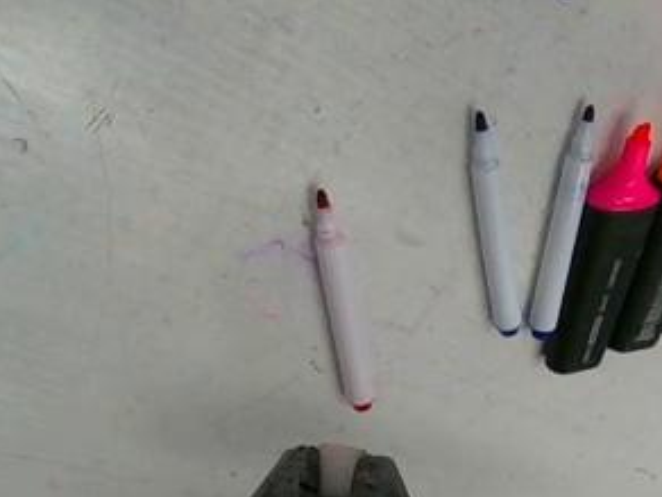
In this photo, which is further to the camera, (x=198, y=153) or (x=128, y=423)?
(x=128, y=423)

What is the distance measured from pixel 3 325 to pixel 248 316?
71 mm

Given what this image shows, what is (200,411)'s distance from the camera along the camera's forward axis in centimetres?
29.1

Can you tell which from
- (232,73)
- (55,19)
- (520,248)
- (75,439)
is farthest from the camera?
(520,248)

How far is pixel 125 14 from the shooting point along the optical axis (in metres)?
0.220

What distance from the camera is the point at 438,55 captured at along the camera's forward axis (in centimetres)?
25.5

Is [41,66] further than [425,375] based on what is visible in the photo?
No

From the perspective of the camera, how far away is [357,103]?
0.254 meters

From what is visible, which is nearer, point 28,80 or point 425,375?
point 28,80

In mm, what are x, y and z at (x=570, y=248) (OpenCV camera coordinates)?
(81, 0, 301)

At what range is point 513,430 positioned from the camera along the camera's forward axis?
1.167 feet

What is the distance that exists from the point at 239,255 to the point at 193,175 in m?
0.030

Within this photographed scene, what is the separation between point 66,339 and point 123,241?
0.115ft

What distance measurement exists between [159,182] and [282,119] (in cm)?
3.7

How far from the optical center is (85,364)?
26.6cm

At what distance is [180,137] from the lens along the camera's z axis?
24.1 cm

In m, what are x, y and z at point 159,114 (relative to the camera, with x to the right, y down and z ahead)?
(-0.043, -0.033, 0.235)

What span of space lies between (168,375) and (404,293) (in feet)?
0.266

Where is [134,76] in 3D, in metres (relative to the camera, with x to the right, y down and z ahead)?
(-0.048, -0.042, 0.228)

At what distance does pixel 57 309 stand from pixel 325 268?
79 mm

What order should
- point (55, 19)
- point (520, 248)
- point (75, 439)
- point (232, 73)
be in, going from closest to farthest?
point (55, 19) → point (232, 73) → point (75, 439) → point (520, 248)

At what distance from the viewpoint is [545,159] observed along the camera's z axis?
0.944 feet

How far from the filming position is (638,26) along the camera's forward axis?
0.274 m
